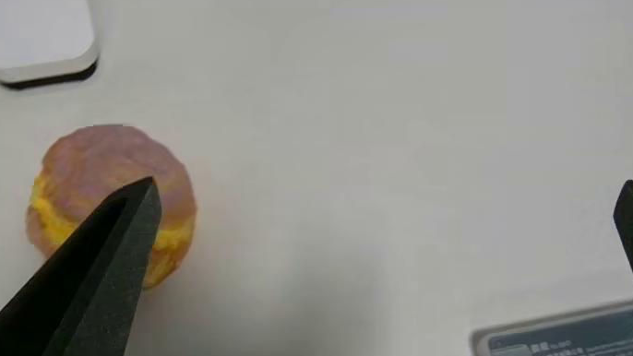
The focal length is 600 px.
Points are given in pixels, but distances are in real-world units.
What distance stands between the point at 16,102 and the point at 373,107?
0.200 metres

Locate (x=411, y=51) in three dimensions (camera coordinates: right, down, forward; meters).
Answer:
(0.061, -0.081, 0.391)

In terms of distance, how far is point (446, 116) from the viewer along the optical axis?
1.203 feet

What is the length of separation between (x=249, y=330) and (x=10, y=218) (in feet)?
0.431

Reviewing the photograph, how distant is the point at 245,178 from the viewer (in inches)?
12.89

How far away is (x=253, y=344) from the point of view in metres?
0.280

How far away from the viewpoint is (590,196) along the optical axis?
348mm

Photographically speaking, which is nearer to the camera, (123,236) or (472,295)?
(123,236)

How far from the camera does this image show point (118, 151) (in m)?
0.258

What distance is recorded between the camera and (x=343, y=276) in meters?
0.304

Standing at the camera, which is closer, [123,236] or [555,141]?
[123,236]

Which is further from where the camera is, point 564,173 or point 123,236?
point 564,173

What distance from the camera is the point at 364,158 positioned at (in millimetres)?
343

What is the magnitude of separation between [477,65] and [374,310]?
185mm

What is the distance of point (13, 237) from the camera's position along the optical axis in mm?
294

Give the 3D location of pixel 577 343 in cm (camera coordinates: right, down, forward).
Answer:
(12.7, 8.1, 28.2)

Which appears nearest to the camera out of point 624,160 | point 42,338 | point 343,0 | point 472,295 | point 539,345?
point 42,338

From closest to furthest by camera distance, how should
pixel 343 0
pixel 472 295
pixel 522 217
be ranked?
pixel 472 295 < pixel 522 217 < pixel 343 0

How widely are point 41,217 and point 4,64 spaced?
10.2cm

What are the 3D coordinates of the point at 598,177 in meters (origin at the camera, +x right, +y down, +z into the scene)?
(0.170, 0.000, 0.357)

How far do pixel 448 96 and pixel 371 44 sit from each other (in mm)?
60

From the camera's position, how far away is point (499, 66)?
39.4 cm

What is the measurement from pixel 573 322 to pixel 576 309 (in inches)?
0.92
